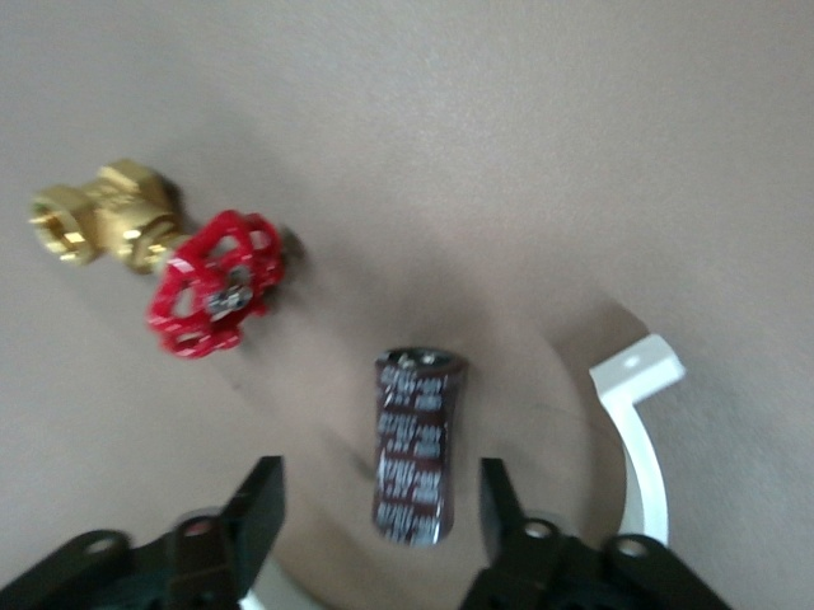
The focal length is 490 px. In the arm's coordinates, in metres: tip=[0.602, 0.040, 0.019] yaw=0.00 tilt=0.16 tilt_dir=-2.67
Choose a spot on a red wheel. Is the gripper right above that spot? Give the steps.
Red wheel: at (209, 278)
Where the gripper would land: (380, 496)
Error right in the image ~ -0.045 m
Error up in the image ~ 0.075 m
Image right, in the arm's axes = (cos(yaw), sin(yaw)) = (cos(0.00), sin(0.00)) = (1.000, 0.000)
Image up, in the arm's axes = (-sin(yaw), cos(yaw)) = (0.000, 1.000)
Move = error right * image right + error up * image up = -0.045 * (1.000, 0.000) + 0.075 * (0.000, 1.000) = (-0.045, 0.075) m
Target = tip + move = (0.602, 0.040) + (-0.045, 0.075) = (0.557, 0.115) m
Length of the move = sqrt((-0.045)**2 + 0.075**2) = 0.087 m
Lined up (within 0.02 m)? 0.087 >= 0.02, so no
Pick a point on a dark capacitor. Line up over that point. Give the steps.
Dark capacitor: at (417, 463)
Where the gripper would land: (380, 496)
Error right in the image ~ 0.013 m
Error up in the image ~ 0.014 m
Image right, in the arm's axes = (cos(yaw), sin(yaw)) = (cos(0.00), sin(0.00)) = (1.000, 0.000)
Image up, in the arm's axes = (-sin(yaw), cos(yaw)) = (0.000, 1.000)
Move = error right * image right + error up * image up = 0.013 * (1.000, 0.000) + 0.014 * (0.000, 1.000) = (0.013, 0.014) m
Target = tip + move = (0.602, 0.040) + (0.013, 0.014) = (0.615, 0.054) m
Length of the move = sqrt(0.013**2 + 0.014**2) = 0.019 m
Lined up to begin with (within 0.02 m)? 0.019 < 0.02, so yes
